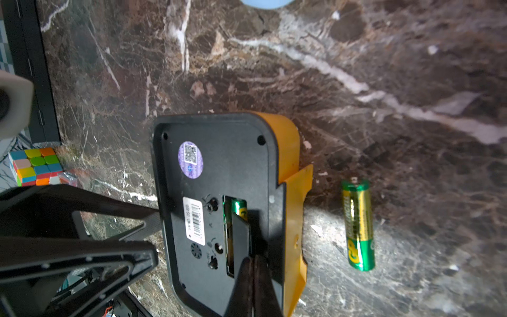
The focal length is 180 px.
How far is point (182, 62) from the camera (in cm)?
15.2
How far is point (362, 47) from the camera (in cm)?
9.0
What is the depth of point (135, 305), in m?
0.32
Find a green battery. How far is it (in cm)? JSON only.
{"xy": [354, 187], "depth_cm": 9.4}
